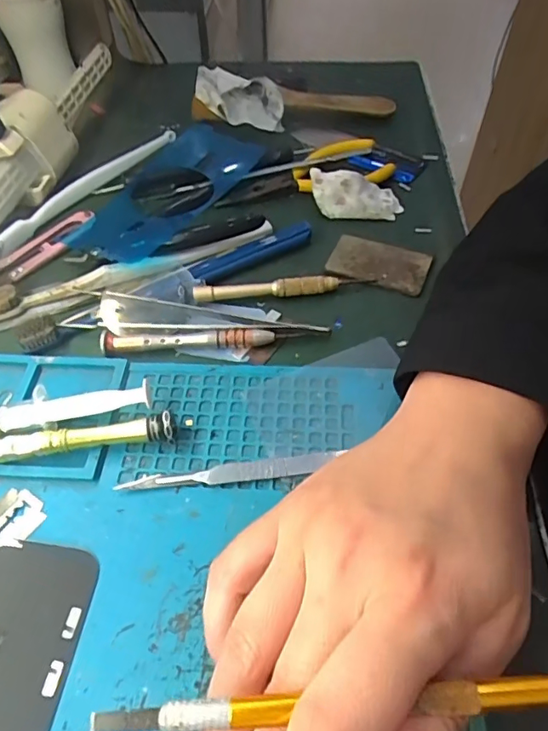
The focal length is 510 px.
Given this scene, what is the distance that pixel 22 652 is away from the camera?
0.193 meters

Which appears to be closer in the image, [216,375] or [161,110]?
[216,375]

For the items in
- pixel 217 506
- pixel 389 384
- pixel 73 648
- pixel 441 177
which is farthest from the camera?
pixel 441 177

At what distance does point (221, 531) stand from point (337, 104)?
355 millimetres

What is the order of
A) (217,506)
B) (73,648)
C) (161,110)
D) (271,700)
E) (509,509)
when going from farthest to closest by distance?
(161,110) > (217,506) > (73,648) > (509,509) > (271,700)

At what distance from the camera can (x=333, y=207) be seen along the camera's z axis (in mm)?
345

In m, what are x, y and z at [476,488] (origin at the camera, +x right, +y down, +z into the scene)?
(0.070, 0.042, 0.177)

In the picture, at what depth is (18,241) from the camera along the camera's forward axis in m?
0.342

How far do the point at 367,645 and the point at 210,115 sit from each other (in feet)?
1.276

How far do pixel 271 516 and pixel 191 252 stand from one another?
184mm

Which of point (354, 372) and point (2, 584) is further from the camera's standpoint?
point (354, 372)

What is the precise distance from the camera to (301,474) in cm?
23.5

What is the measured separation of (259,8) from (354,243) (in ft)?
7.265

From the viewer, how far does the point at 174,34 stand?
41.74 inches

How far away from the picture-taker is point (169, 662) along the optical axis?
0.632ft

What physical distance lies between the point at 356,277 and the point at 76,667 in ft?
0.786

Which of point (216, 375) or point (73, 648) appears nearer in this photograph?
point (73, 648)

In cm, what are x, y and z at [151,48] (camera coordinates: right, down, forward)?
(-11.8, -30.4, 49.3)

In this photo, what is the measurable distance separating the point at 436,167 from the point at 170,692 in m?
0.366

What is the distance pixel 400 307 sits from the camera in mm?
299

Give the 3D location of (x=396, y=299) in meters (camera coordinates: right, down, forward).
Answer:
(0.072, -0.039, 0.304)

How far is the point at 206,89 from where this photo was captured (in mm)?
409

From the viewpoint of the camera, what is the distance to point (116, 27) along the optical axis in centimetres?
47.7
